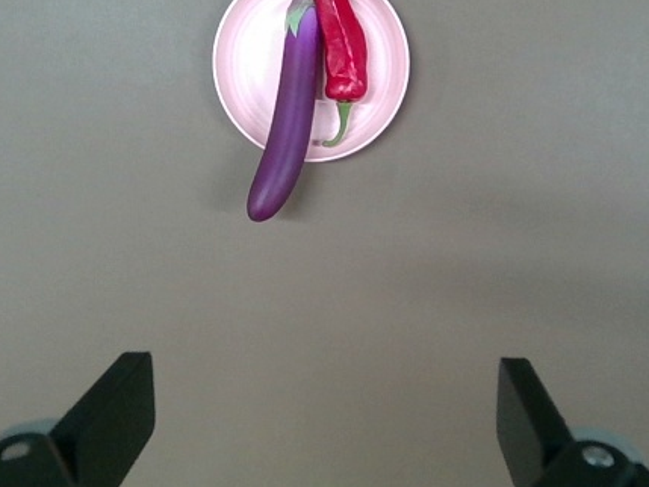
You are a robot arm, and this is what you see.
[request] Give the distance from the end effector fingertips to the purple eggplant near (283, 159).
[reply] 16.0 inches.
[request] Give the distance from the end effector fingertips to the red chili near (347, 79).
[reply] 17.4 inches.
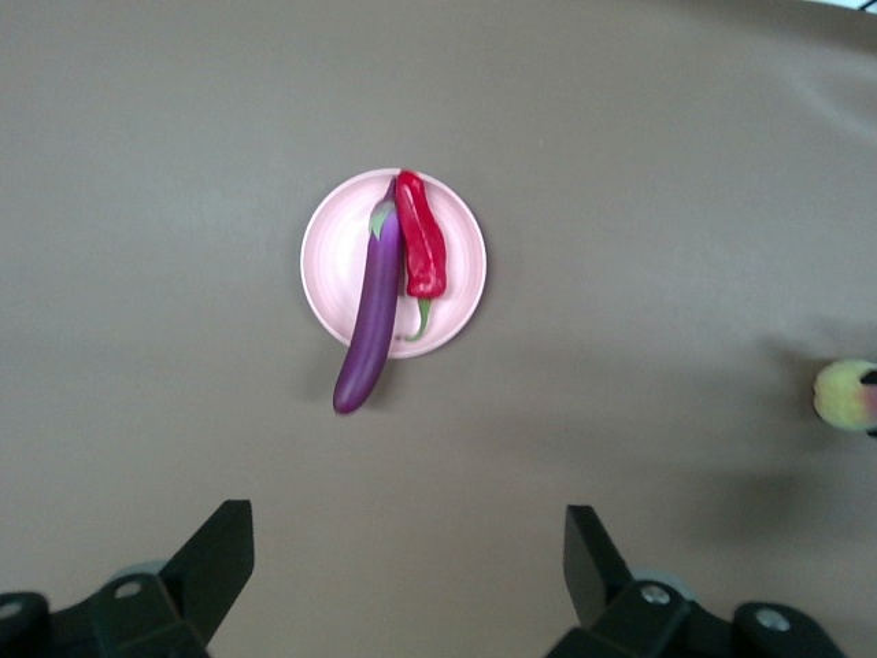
[request] Give the distance from the end effector fingertips to the purple eggplant near (376, 315).
[reply] 15.3 inches.
[request] Give the distance from the end effector fingertips to the red chili near (425, 240).
[reply] 16.4 inches.
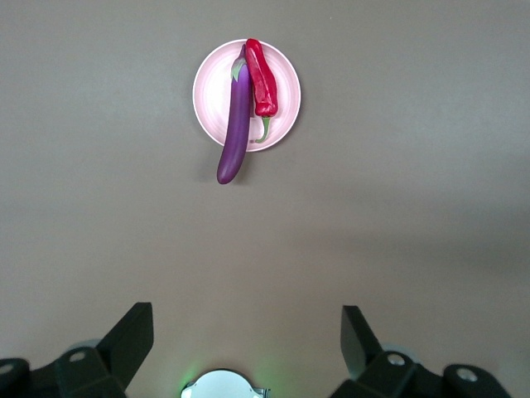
[request] Give the distance from the end effector fingertips to the purple eggplant near (236, 141).
[reply] 17.2 inches.
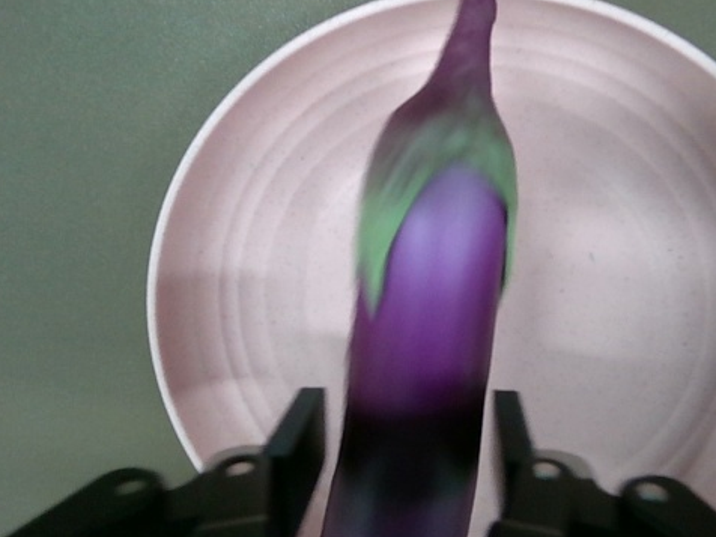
[request] Give the distance from the end effector fingertips to the pale pink plate near (668, 336).
[reply] 3.3 inches.
